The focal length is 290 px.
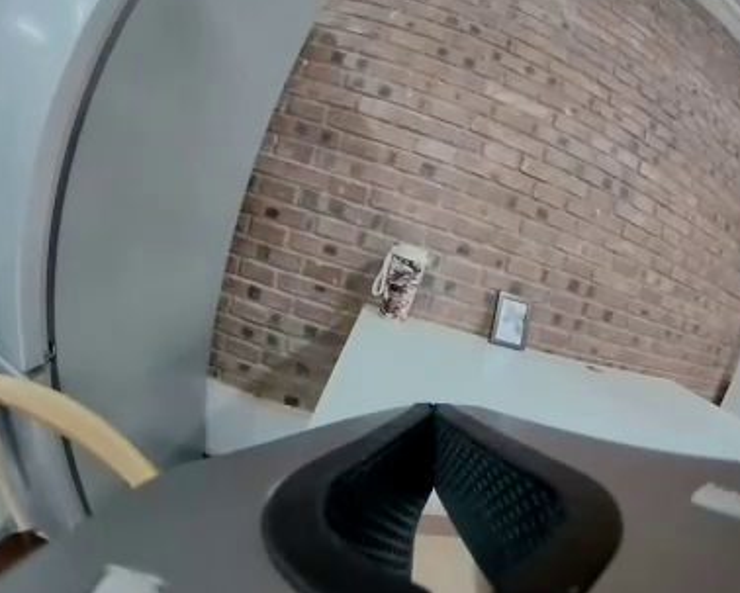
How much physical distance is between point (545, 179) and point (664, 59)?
790 millimetres

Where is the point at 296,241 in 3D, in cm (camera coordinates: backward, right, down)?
(-79.7, -20.0, -14.5)

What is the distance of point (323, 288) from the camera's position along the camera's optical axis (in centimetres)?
82.0

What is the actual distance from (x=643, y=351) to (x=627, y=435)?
2.217 feet

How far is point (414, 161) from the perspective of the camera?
72.9cm

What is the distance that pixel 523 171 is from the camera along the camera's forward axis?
70.9cm

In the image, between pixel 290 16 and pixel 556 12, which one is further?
pixel 556 12

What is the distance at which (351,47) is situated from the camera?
0.667 meters

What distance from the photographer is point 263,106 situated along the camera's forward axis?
0.607m

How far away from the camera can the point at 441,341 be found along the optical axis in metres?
0.690

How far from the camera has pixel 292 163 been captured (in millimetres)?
751

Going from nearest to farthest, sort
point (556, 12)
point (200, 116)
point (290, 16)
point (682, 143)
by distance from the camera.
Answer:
point (200, 116) → point (290, 16) → point (556, 12) → point (682, 143)

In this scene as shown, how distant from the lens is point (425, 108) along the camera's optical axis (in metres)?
0.693

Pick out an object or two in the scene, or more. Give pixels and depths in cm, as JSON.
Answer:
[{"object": "desk", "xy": [582, 404], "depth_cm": 49.8}]

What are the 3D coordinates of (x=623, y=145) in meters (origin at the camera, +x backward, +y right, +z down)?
(-0.656, 0.794, -0.474)

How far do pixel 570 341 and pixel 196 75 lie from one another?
1.129 m

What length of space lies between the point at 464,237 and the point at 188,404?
865mm

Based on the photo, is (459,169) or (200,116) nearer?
(200,116)
